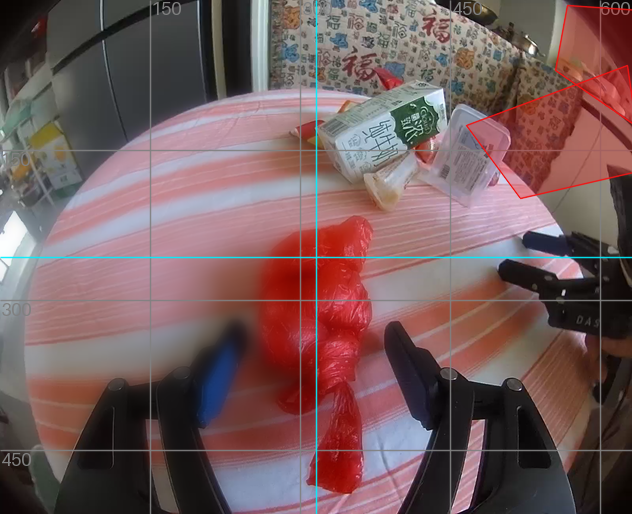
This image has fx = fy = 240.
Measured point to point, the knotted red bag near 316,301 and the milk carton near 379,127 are 0.156 meters apart.
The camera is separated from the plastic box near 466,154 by 0.167 meters.
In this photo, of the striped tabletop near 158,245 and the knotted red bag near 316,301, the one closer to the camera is the knotted red bag.
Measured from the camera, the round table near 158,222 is 0.166 meters away.
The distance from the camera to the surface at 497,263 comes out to 0.166 meters.
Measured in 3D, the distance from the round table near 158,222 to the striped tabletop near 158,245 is 0.027 meters.
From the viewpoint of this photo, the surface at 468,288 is 0.150 meters away.
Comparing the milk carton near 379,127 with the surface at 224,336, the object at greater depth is the milk carton near 379,127.
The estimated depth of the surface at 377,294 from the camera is 0.144 meters.
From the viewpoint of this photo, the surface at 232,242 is 0.160 meters away.
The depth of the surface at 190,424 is 0.052 meters.
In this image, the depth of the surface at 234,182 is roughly 0.197 meters.
